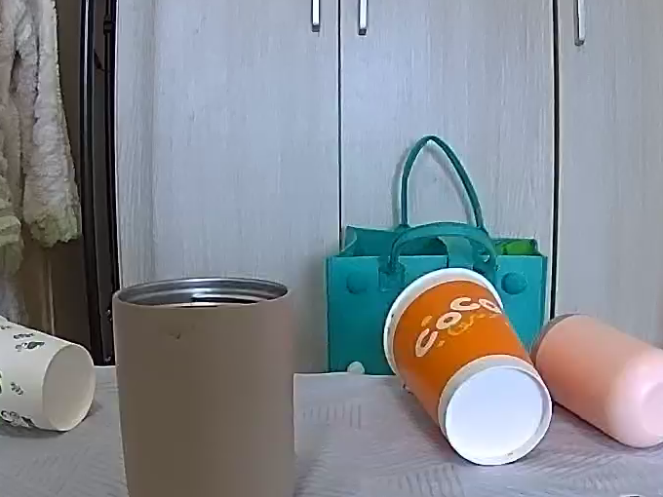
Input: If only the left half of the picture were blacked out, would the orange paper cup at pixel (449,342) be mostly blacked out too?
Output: no
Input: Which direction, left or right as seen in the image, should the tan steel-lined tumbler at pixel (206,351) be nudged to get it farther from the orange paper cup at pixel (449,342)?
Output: left
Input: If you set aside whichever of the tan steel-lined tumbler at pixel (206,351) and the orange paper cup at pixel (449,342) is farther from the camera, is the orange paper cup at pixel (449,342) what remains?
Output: no
